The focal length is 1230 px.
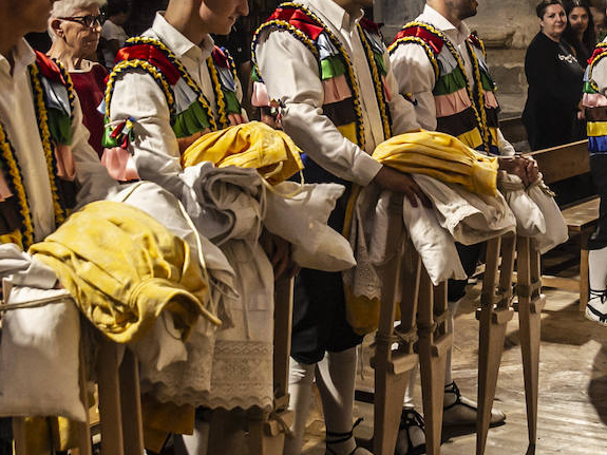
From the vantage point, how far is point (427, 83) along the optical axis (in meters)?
4.14

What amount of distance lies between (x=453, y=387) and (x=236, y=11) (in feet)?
6.01

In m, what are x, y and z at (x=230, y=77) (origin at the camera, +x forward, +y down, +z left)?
(3.26, -0.40, 0.19)

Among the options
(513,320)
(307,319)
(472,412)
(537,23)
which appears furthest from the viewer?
(537,23)

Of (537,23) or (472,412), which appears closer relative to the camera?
(472,412)

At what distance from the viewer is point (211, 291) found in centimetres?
245

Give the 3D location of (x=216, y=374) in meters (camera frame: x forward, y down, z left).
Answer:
(2.63, 0.31, 0.18)

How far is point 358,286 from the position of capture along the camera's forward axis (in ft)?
11.1

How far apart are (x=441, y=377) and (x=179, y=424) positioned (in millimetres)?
1012

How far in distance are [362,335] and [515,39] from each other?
3801mm

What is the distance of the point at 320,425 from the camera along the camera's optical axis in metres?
4.34

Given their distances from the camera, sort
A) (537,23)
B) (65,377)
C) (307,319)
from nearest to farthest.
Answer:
(65,377), (307,319), (537,23)

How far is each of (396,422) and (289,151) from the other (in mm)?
1025

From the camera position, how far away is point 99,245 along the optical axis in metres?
2.21

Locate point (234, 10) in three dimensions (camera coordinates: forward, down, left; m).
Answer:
(3.10, -0.55, 0.17)

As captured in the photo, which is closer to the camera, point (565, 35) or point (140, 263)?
point (140, 263)

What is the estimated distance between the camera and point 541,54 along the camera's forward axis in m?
6.68

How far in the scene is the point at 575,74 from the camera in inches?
265

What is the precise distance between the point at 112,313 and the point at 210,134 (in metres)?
0.78

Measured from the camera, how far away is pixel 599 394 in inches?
183

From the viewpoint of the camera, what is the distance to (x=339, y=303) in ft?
11.7

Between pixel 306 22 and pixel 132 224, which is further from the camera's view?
pixel 306 22

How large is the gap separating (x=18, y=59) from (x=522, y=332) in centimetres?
206
